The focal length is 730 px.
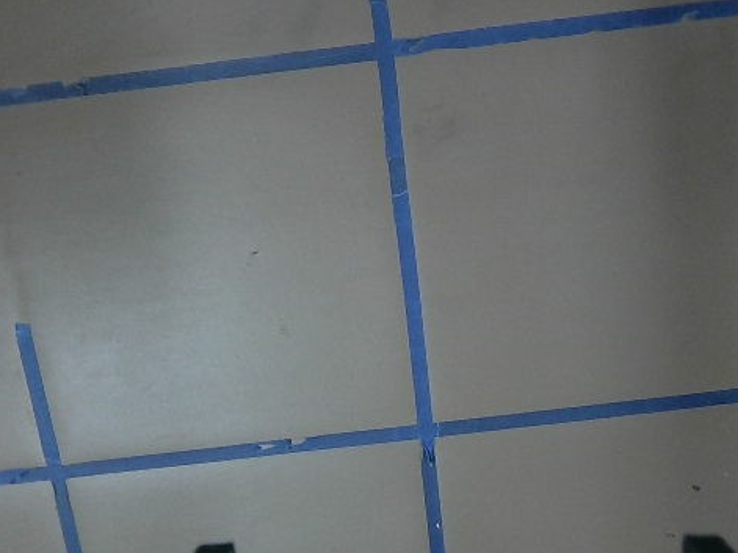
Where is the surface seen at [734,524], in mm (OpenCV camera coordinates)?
(249, 169, 483)

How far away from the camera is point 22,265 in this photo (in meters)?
0.463

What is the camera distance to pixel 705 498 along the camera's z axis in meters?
0.480

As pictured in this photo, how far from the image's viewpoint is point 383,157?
17.45 inches

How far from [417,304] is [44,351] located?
240 millimetres

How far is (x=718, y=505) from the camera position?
0.481m

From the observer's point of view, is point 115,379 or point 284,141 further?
point 115,379

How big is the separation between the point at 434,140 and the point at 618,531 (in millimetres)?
291

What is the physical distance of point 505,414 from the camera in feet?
1.552

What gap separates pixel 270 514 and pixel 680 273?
1.023 ft

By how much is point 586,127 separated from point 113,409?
0.348m

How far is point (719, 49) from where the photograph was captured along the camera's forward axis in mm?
424

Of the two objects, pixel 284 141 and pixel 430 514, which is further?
pixel 430 514

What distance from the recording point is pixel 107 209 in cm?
45.5

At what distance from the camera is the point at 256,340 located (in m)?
0.468

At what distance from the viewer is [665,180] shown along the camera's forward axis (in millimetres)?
440

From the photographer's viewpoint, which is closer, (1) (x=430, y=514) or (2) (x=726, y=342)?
(2) (x=726, y=342)

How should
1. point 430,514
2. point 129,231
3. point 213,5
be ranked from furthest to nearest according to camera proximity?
point 430,514 > point 129,231 > point 213,5

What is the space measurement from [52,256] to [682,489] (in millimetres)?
437

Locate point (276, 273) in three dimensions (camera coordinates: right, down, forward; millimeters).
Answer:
(-58, -2, 460)

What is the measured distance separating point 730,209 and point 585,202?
0.297 feet

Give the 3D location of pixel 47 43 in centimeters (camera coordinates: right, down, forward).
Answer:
(-18.8, -13.7, 43.7)

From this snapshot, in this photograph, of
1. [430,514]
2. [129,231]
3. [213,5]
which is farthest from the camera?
[430,514]
